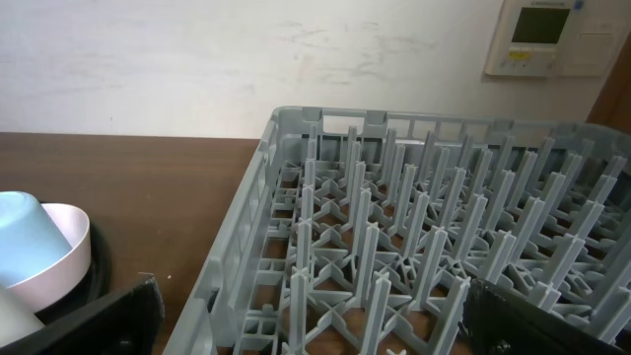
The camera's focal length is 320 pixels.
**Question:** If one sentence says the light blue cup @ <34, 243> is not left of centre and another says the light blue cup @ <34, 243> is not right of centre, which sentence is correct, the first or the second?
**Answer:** the second

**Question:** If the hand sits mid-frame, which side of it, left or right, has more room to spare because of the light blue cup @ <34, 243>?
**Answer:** right

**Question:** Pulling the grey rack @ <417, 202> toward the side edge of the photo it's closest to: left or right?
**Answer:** right

